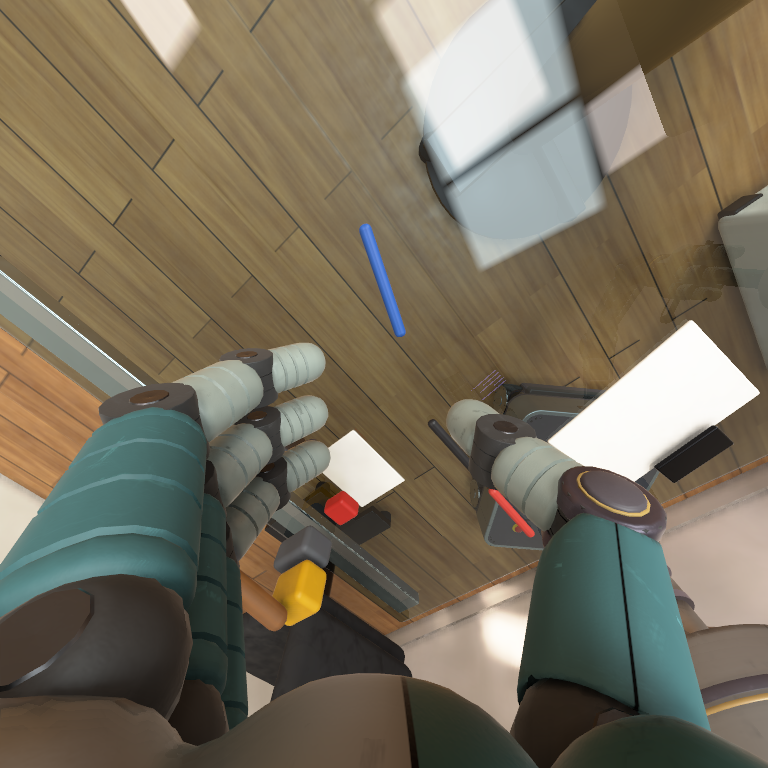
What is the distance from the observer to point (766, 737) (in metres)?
0.439

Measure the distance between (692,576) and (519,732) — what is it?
1.897m

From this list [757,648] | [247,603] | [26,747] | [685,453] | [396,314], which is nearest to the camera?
[26,747]

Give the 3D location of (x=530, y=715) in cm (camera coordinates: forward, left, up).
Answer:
(6.5, -3.2, -7.3)

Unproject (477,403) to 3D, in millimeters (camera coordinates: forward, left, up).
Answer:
(189, -60, -12)

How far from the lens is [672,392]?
0.388 meters

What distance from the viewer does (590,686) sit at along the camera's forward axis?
64 millimetres

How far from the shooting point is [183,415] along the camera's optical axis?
102 mm

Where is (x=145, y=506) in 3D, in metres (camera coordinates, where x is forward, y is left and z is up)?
(0.063, 0.051, -0.026)

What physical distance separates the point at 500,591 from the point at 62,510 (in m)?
2.131

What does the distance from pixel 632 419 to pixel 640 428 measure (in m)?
0.021

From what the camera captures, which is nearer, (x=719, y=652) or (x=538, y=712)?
(x=538, y=712)

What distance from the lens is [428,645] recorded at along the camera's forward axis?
1755mm

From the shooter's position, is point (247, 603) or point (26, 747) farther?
point (247, 603)

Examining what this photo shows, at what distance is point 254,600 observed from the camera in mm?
378

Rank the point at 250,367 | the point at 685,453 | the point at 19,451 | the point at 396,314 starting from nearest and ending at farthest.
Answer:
the point at 250,367 < the point at 396,314 < the point at 685,453 < the point at 19,451

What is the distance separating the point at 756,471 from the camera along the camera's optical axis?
134.5cm

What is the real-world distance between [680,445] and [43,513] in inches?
24.17

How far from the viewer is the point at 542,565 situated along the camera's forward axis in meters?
0.100

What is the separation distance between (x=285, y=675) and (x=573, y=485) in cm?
98.4

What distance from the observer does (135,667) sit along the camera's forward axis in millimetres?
43

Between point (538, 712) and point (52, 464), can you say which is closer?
point (538, 712)

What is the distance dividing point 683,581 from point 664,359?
61.24 inches
